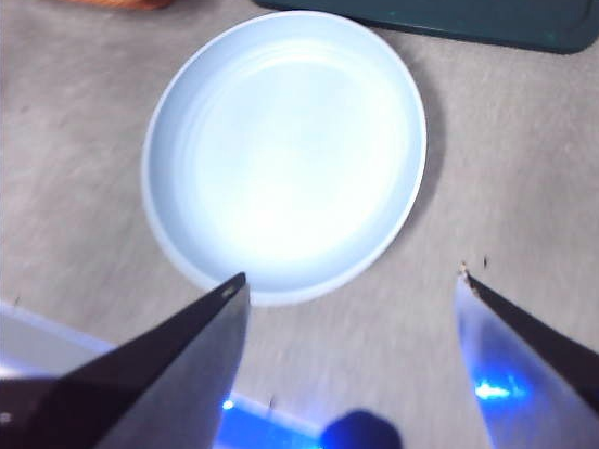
1. my fingertips and the plate near [284, 144], less than 50cm apart? (yes/no)
yes
